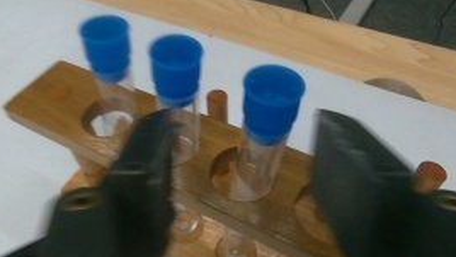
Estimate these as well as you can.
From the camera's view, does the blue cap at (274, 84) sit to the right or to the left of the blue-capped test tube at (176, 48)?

Right.

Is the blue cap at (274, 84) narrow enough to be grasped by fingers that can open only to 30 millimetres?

Yep.

